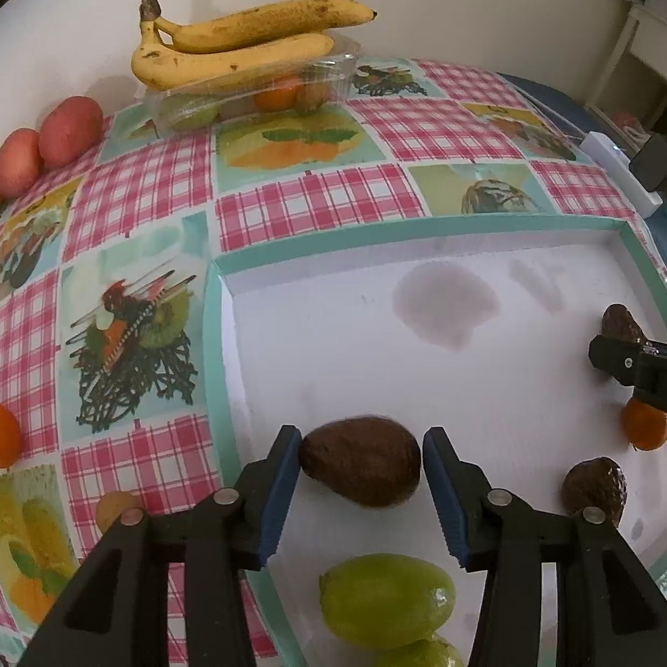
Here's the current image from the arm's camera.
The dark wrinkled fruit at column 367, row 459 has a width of 4.3 cm.
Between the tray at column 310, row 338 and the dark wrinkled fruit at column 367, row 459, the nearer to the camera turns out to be the dark wrinkled fruit.
